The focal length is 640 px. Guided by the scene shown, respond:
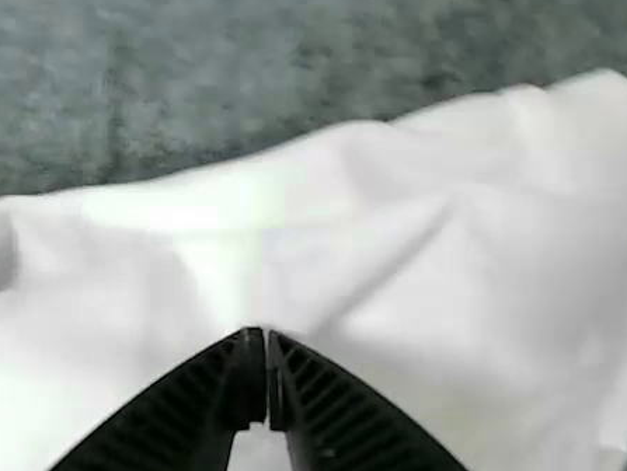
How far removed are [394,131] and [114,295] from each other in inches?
2.87

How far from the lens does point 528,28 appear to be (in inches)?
5.44

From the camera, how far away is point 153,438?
95mm

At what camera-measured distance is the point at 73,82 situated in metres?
0.13

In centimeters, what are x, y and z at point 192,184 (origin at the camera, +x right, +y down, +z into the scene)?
(-2.7, -1.1, 14.0)

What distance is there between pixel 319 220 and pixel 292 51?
37 millimetres

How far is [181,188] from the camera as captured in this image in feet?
0.46

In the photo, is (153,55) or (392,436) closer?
(392,436)

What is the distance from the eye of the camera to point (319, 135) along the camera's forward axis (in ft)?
0.46

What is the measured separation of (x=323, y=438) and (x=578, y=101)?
9.6 cm

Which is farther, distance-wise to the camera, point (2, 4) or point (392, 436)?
point (2, 4)

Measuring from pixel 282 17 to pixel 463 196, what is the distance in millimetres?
56

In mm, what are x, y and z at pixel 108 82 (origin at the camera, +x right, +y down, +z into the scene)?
(-43, -32, 134)

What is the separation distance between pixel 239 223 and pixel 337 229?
0.072 feet

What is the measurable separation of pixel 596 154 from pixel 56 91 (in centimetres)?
12.0

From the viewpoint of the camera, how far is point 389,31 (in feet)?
0.45

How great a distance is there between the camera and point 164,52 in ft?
0.44

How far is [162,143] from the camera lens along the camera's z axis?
0.14 meters

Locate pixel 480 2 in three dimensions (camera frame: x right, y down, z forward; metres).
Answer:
(0.035, -0.049, 0.136)

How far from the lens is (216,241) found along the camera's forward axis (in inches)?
5.60
